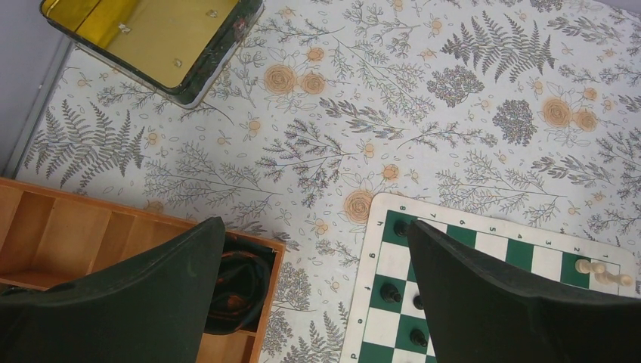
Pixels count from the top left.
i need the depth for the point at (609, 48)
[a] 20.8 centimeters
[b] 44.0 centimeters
b
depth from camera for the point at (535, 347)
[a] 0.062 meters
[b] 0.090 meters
a
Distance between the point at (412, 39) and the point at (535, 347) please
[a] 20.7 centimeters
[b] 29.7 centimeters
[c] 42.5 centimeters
c
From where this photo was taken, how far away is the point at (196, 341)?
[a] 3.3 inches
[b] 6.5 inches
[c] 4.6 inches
c
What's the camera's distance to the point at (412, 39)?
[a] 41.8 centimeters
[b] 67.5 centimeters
a
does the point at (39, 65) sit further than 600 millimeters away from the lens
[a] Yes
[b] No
b
